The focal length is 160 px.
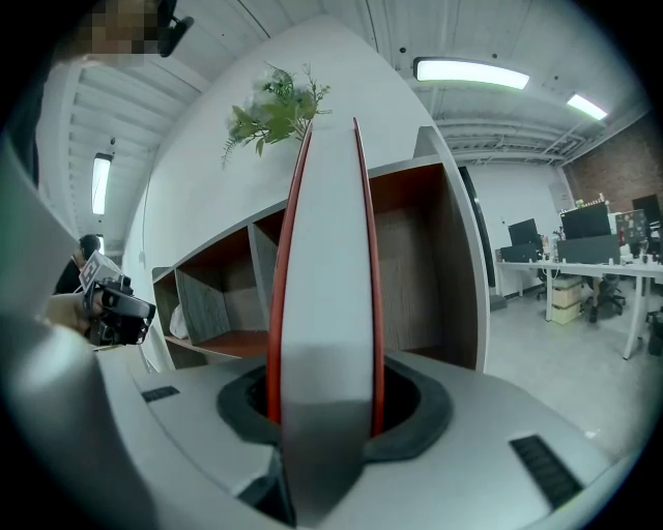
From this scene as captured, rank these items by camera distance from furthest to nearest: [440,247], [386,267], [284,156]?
[284,156]
[386,267]
[440,247]

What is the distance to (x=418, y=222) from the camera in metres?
0.255

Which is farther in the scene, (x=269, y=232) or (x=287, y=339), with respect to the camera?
(x=269, y=232)

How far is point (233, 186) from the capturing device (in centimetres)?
39.2

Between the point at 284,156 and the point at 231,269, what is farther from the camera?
the point at 231,269

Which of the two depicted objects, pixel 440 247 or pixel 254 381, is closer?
pixel 254 381

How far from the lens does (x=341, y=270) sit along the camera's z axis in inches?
2.56

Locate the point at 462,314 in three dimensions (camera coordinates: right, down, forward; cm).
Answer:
(16.1, 5.8, 16.0)

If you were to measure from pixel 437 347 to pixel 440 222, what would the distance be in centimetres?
22.5

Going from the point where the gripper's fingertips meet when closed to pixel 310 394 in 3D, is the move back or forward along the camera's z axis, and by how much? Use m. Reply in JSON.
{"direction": "back", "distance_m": 0.055}

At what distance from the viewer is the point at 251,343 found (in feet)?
0.947

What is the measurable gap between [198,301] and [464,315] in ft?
1.831

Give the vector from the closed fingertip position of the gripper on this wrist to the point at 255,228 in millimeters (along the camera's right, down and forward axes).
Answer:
(-103, -109, 96)

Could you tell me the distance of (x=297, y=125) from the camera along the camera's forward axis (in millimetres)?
212

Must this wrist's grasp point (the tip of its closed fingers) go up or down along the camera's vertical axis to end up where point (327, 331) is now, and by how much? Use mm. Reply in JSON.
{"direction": "up", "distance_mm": 28}

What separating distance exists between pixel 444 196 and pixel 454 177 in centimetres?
2.6

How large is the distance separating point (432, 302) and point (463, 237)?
158 millimetres

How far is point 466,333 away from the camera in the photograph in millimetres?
149

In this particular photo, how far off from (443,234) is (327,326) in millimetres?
204

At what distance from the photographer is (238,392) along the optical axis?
1.74 inches

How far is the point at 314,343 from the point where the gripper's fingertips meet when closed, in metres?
0.055

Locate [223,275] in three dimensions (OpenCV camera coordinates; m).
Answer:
(-0.333, 0.024, 0.414)

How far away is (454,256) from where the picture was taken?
0.164m

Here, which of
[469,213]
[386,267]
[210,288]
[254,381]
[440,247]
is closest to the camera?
[254,381]

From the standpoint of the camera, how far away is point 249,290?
0.382m

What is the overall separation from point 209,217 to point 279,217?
41.8cm

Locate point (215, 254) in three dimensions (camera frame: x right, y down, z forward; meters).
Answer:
(-0.259, -0.030, 0.296)
